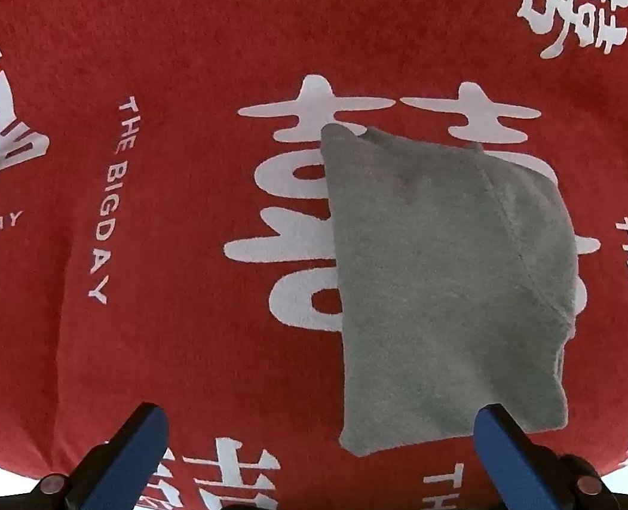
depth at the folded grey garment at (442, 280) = 26.8 cm
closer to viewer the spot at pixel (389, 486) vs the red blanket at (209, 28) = the spot at pixel (389, 486)
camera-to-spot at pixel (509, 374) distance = 24.7 cm
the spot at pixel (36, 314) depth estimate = 37.4 cm
